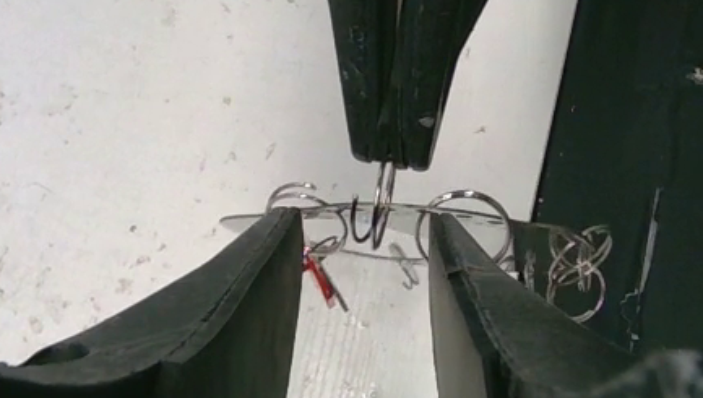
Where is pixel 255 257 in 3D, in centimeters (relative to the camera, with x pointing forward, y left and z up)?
(11.2, 1.5, -0.9)

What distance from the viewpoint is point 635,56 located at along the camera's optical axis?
0.395 meters

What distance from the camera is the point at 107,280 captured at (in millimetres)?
417

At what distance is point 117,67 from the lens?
1.490 feet

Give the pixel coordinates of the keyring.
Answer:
(466, 213)

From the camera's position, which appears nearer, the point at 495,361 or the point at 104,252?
the point at 495,361

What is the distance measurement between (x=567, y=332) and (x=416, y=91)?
0.229 ft

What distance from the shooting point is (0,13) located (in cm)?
48.1

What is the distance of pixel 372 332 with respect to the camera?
38.3 centimetres

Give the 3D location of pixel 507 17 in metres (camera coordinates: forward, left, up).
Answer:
(0.417, -0.095, 0.111)

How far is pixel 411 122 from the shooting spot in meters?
0.145

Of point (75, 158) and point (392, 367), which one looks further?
point (75, 158)

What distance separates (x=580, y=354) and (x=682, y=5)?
1.274ft

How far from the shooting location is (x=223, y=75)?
0.439m

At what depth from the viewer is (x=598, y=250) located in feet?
1.220

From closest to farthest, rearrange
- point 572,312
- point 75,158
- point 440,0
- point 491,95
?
1. point 440,0
2. point 572,312
3. point 491,95
4. point 75,158

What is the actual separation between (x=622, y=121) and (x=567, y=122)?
3.1 cm

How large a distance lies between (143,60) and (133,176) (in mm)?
77
